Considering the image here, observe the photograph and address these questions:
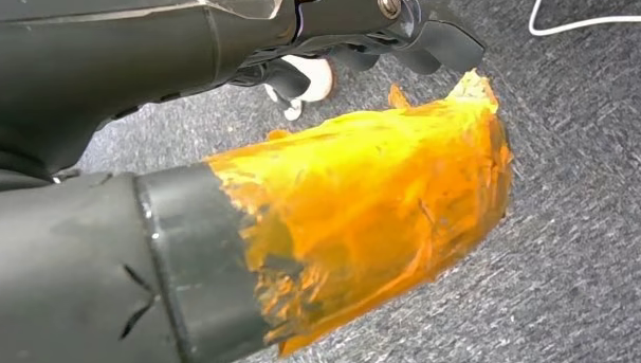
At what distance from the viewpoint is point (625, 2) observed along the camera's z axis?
48.0 cm

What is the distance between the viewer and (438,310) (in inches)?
21.34

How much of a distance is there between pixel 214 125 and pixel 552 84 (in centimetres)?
60.8

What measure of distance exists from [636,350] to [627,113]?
0.791ft

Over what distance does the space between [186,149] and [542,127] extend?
2.207 feet

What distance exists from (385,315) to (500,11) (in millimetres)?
431

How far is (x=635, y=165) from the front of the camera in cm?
43.8

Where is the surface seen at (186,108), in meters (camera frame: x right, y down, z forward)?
(-0.275, -0.151, 0.977)

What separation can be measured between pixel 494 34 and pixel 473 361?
16.18 inches

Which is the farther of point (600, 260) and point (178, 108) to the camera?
point (178, 108)

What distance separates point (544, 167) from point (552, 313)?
0.530ft

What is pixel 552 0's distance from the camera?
53.8 cm

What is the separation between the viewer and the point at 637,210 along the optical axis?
42.7cm

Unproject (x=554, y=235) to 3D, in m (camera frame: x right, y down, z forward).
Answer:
(0.256, 0.059, 0.474)

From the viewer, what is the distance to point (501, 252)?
50.8 cm

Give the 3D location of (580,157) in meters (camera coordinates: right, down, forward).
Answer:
(0.286, -0.027, 0.476)

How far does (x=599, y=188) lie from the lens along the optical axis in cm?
45.5

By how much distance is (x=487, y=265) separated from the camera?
51.6 centimetres

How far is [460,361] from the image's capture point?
511 mm
